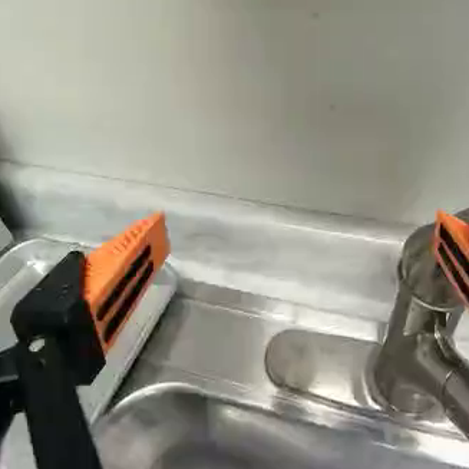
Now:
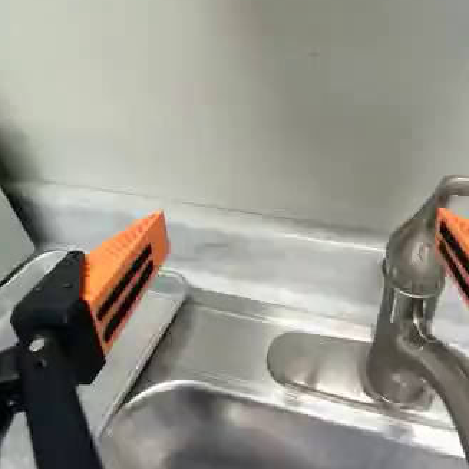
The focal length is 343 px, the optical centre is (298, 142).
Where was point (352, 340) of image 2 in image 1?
[358, 340]
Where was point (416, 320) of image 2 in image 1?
[437, 334]
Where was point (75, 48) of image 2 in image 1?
[37, 11]
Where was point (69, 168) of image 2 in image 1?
[45, 150]
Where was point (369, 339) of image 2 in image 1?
[377, 338]
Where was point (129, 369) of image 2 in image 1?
[117, 369]
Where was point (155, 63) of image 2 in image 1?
[131, 30]
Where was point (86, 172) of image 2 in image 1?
[64, 154]
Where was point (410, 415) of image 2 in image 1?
[421, 425]
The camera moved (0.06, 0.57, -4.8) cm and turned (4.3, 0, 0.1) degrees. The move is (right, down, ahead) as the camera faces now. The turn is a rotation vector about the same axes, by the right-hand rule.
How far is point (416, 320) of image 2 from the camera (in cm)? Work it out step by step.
Same point in image 1: (437, 334)
Lens distortion: small
With the camera's turn undone = (437, 334) rotated by (-4.3, 0, -0.1) degrees = (444, 369)
Disparity in y = 369 - 320 = 49 px
Pixels from centre = 369 - 142 = 227 px
Depth = (focal length * move down - pixels from centre * move ahead) / disparity = (343 * 0.57 - 227 * (-4.8)) / 49 = (195.51 - (-1089.6)) / 49 = 1285.11 / 49 = 26.2 cm
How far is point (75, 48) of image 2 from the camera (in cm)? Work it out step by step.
Same point in image 1: (37, 11)
Lens distortion: small
With the camera's turn undone = (37, 11) rotated by (-4.3, 0, -0.1) degrees = (43, 40)
Disparity in x = 43 - 75 = -32 px
Pixels from centre = 43 - 298 = -255 px
Depth = (focal length * move right - pixels from centre * move ahead) / disparity = (343 * 0.06 - (-255) * (-4.8)) / (-32) = (20.58 - 1224) / (-32) = -1203.42 / (-32) = 37.6 cm
